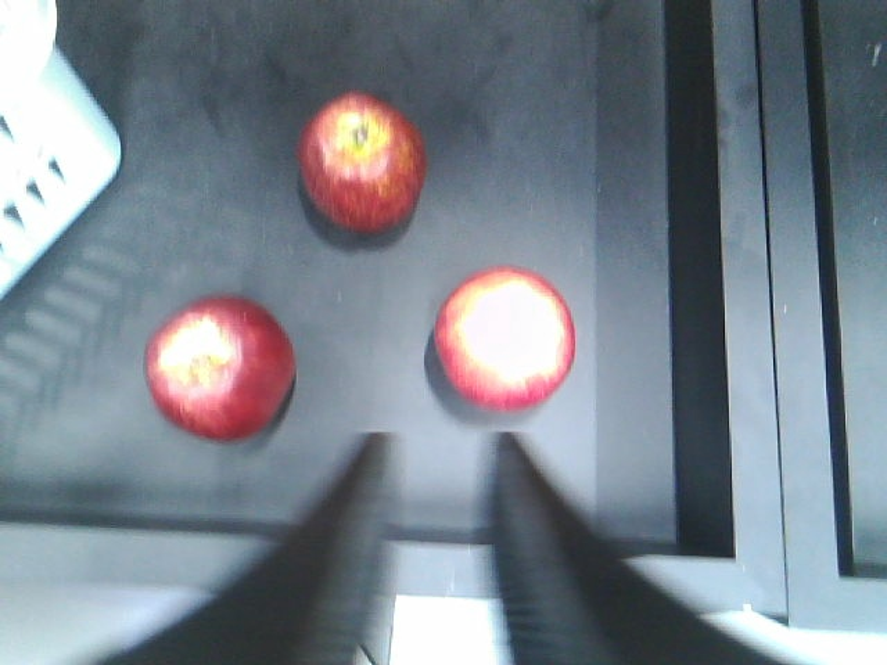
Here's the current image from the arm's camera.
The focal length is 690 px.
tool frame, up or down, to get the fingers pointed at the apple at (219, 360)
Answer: Down
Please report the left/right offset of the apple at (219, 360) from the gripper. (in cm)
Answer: Left by 10.8 cm
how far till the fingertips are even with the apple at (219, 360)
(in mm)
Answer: 201 mm
